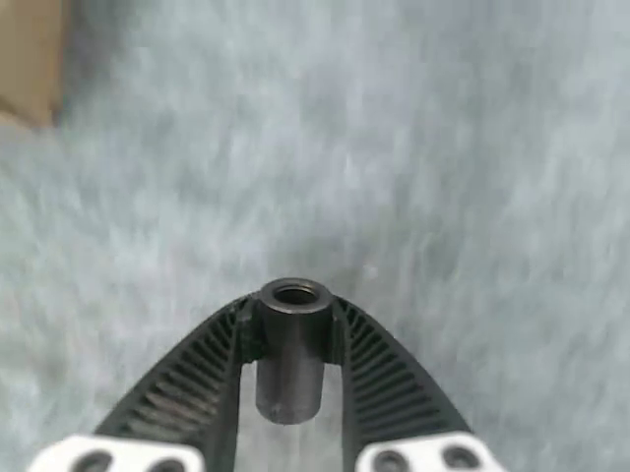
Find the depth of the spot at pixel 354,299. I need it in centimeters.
15.0
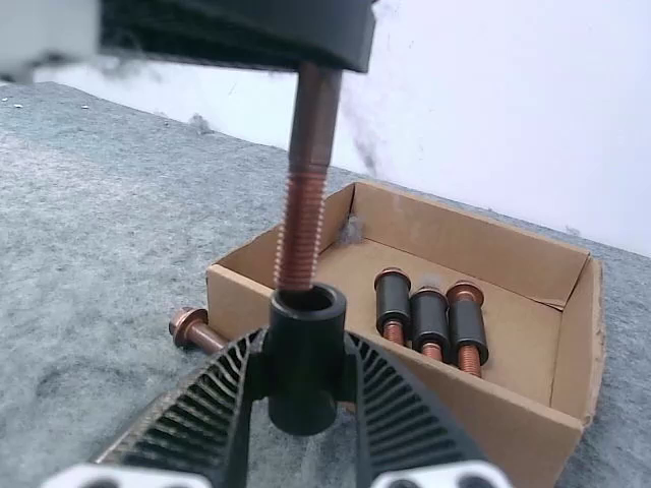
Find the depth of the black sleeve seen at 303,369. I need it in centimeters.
11.1
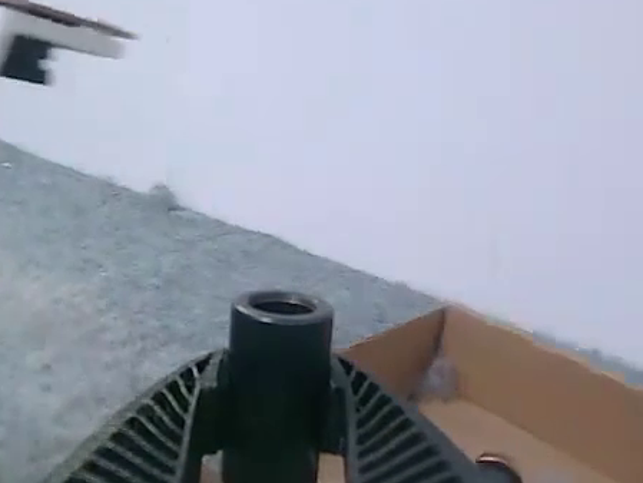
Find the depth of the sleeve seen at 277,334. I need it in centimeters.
10.9
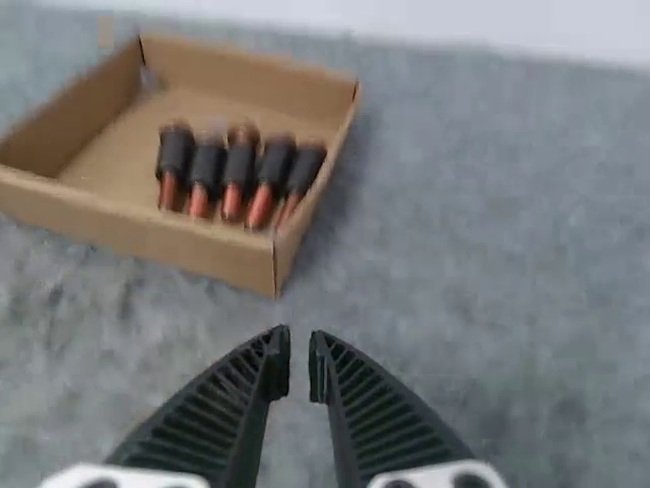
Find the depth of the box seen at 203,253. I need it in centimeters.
21.2
